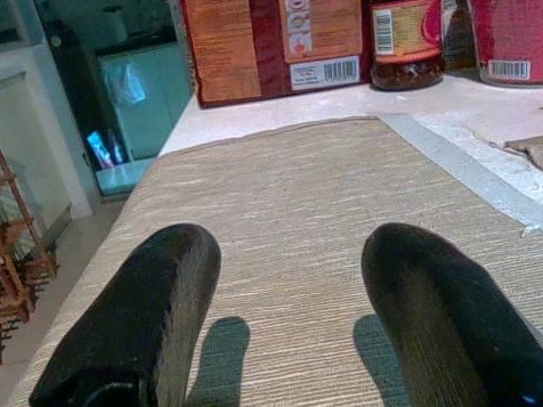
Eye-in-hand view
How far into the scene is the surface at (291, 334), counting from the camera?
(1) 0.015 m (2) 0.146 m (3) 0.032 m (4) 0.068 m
2
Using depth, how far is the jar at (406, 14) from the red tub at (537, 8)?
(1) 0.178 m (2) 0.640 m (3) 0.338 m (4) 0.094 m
4
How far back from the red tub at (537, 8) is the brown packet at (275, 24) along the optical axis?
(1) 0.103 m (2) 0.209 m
1
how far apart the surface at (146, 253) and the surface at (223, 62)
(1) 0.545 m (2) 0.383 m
2
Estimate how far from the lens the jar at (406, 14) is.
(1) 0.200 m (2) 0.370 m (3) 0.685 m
2
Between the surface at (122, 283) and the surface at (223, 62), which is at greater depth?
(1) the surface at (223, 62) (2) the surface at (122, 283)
1
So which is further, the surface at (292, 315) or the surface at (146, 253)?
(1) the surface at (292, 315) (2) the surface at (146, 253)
1
